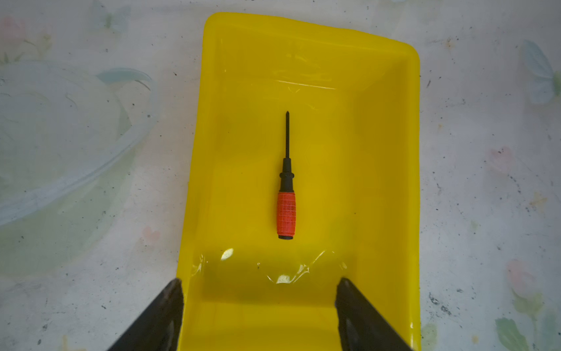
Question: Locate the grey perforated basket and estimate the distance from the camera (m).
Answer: I don't see any grey perforated basket in this image.

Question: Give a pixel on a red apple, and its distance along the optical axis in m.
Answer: I'd need a view that shows the red apple, and this one doesn't.

Question: is there a screwdriver here
Answer: yes

